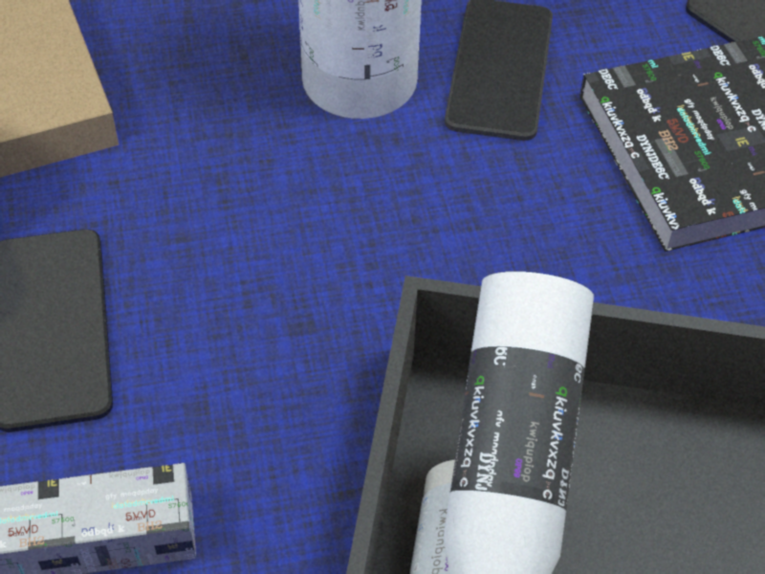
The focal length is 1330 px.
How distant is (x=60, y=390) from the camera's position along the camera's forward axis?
2.742ft

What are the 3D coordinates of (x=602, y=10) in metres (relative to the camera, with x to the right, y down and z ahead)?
(0.177, -0.223, 1.068)

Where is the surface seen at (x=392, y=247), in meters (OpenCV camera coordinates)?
(0.007, -0.027, 0.919)

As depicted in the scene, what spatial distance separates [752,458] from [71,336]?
0.44 meters

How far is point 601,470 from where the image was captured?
814 mm

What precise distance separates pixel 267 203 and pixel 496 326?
303 mm

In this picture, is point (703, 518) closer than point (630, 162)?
Yes

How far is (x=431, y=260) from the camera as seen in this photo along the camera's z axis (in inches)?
35.93

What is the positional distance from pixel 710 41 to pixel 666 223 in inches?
8.54

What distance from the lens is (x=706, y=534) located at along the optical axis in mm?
789

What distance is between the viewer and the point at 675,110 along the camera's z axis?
96.8cm

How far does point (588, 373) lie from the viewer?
846 millimetres

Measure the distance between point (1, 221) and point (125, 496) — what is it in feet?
0.85

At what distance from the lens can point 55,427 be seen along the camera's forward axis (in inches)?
32.66

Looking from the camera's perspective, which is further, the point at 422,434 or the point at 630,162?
the point at 630,162

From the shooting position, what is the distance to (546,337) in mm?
677

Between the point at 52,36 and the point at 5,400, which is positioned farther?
the point at 52,36

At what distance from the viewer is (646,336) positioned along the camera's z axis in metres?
0.80

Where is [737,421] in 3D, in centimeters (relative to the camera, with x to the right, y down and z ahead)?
(22.4, 8.5, 83.6)

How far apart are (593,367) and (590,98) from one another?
247mm

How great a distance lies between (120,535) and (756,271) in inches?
18.21
